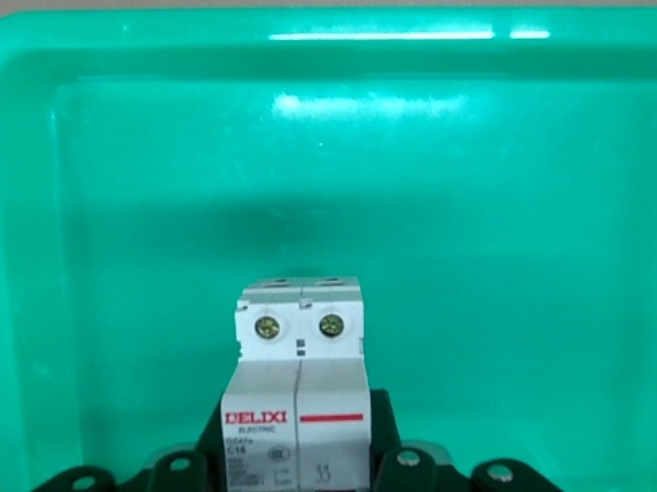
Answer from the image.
- Less than 20 in between the lens and the spot at (x=240, y=234)?
- Yep.
- How far back from the lens is the spot at (x=376, y=488), in inches?
- 4.2 in or so.
- Looking at this photo, would you say the spot at (x=430, y=384) is nearer to the camera than the circuit breaker?
- Nope.
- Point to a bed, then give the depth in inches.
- The camera can't see the bed from here.
